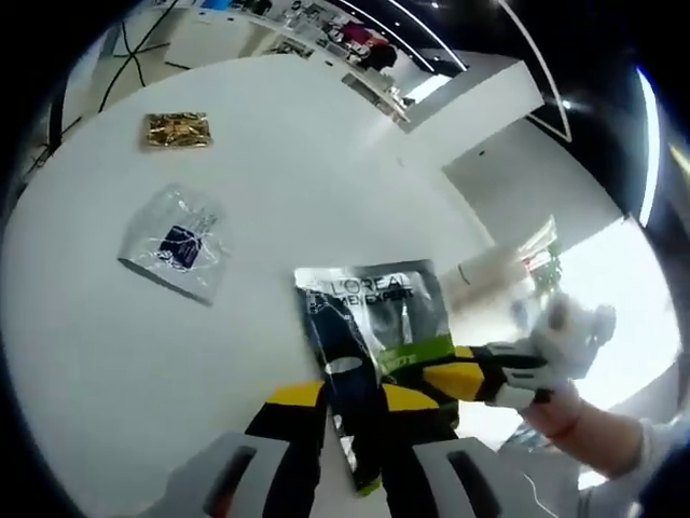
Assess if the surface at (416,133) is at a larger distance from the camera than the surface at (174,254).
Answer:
Yes.
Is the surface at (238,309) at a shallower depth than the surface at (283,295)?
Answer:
Yes.
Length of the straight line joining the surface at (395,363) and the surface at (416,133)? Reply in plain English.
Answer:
I get 2757 millimeters.
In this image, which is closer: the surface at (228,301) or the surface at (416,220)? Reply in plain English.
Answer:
The surface at (228,301) is closer to the camera.
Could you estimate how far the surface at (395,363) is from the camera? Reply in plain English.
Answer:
The depth is 150 millimeters.
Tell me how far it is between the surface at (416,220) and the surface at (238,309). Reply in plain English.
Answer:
Straight line: 312 millimeters.
